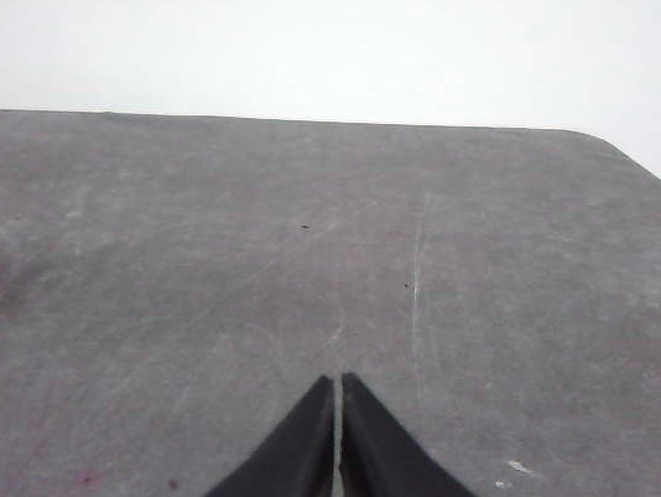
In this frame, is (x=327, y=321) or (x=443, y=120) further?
(x=443, y=120)

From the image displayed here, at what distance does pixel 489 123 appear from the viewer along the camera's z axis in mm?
705

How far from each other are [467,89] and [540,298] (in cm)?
37.7

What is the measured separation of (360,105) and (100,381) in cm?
49.5

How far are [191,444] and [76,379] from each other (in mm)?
78

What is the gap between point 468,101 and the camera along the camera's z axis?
0.691m

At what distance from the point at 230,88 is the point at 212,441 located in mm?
510

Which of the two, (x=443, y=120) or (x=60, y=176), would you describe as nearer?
(x=60, y=176)

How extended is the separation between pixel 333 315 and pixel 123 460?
150 mm

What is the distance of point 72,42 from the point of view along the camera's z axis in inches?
25.79

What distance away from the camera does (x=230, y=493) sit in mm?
77

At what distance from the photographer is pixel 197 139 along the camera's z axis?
0.630 meters

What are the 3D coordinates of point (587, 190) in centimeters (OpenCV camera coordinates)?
(25.5, -5.8, 55.8)

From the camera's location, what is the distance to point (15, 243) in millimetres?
412

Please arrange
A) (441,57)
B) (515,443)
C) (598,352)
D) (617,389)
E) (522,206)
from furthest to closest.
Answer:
(441,57) > (522,206) > (598,352) > (617,389) > (515,443)

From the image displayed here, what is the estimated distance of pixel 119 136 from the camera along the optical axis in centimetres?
62.0

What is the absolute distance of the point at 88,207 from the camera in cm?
46.9

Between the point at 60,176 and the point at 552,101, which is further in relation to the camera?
the point at 552,101

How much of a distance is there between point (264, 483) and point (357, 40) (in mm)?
640

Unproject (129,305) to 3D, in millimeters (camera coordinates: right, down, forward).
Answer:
(-126, 36, 352)

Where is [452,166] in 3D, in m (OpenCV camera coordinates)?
(0.130, -0.087, 0.598)

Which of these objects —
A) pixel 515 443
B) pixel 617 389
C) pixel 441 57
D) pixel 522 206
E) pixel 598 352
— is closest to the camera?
pixel 515 443

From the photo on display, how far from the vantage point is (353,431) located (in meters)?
0.097
